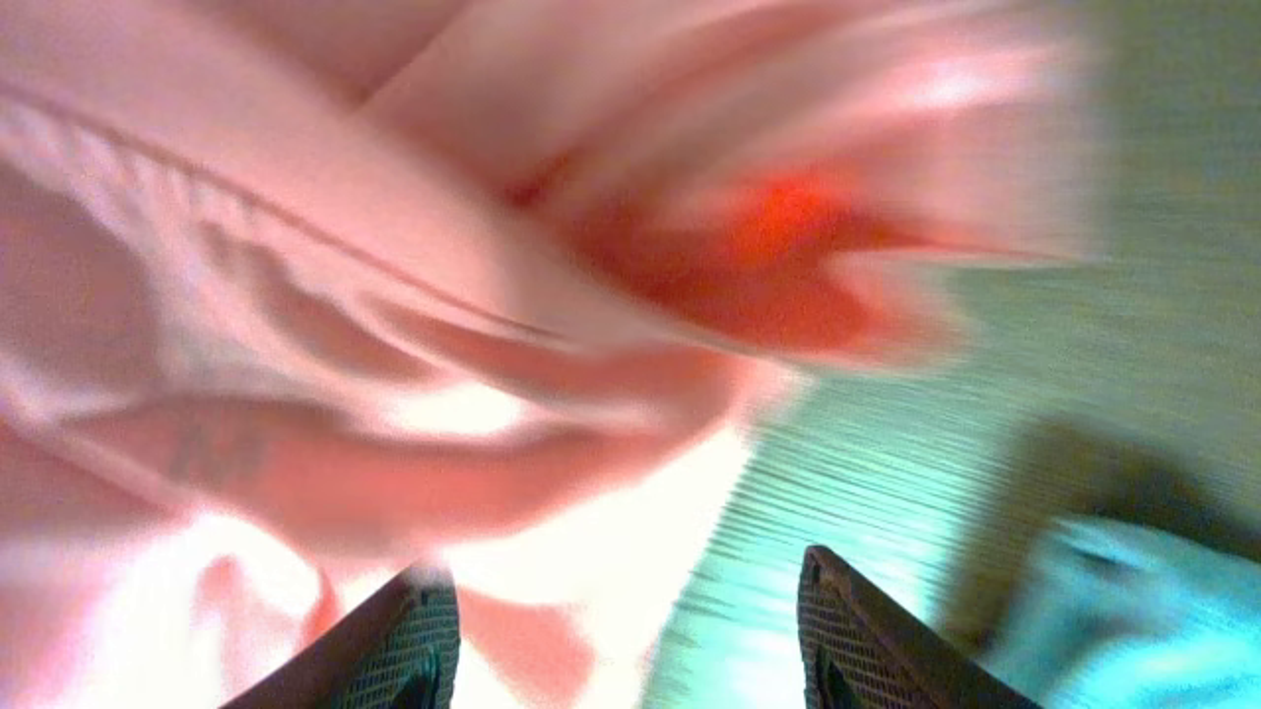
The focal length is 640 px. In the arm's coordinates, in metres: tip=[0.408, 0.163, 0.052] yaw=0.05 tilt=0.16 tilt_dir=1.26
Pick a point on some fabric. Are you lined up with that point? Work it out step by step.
Fabric: at (1131, 629)
Going straight down, the gripper lands at: (615, 423)
Error right in the picture ≈ 0.134 m
Error up in the picture ≈ -0.053 m
Picture right, in the arm's axes = (cos(yaw), sin(yaw)) = (cos(0.05), sin(0.05)) = (0.999, 0.050)
Picture up, in the arm's axes = (-sin(yaw), cos(yaw)) = (-0.050, 0.999)
Move = error right × picture right + error up × picture up = 0.134 × (0.999, 0.050) + (-0.053) × (-0.050, 0.999) = (0.137, -0.046) m
New position = tip + move = (0.408, 0.163) + (0.137, -0.046) = (0.545, 0.117) m
Distance to move = √(0.137² + (-0.046)²) = 0.145 m
Lined up (within 0.02 m)? 0.145 ≥ 0.02, so no
